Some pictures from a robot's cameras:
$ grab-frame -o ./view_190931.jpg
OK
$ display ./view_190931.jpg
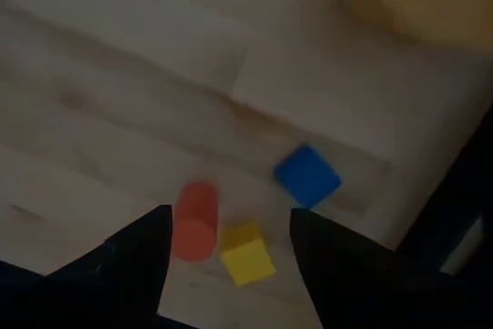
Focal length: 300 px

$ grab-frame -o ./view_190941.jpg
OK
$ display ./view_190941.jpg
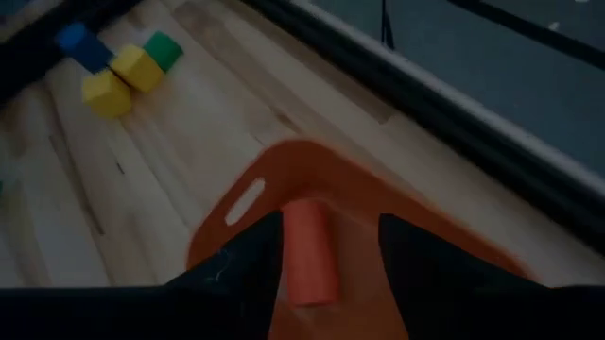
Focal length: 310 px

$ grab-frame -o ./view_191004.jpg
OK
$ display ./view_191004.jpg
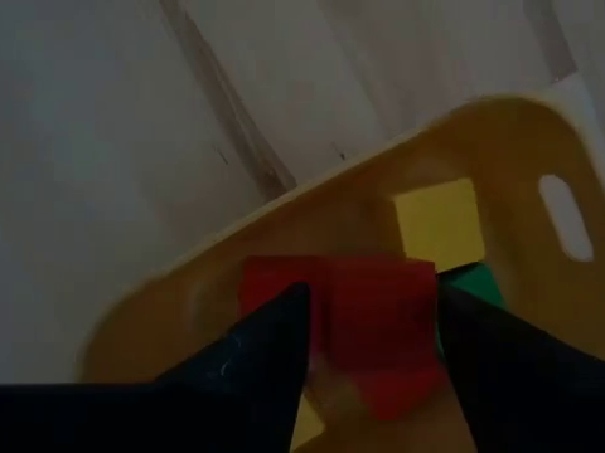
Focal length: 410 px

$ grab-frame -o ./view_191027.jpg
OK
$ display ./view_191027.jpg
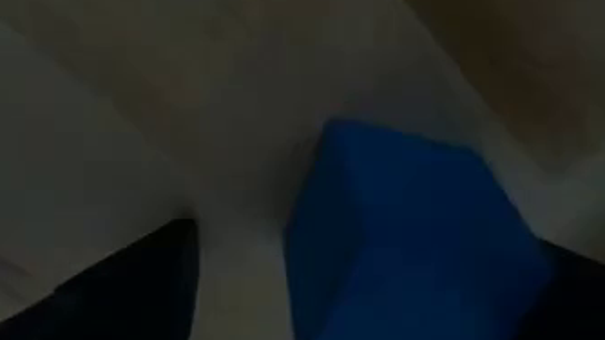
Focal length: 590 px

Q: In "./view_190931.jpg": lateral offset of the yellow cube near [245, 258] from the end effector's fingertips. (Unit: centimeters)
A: right: 1.6
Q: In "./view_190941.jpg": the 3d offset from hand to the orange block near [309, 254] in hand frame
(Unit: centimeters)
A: left: 0.8 / down: 5.7 / forward: 6.2
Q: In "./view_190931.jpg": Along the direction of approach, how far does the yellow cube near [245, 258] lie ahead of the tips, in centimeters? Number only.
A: 7.9
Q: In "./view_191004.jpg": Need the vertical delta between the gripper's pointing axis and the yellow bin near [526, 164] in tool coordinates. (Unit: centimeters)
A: up: 2.9
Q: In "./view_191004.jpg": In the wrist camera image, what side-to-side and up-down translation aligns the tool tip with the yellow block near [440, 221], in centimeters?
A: right: 2.3 / up: 1.0
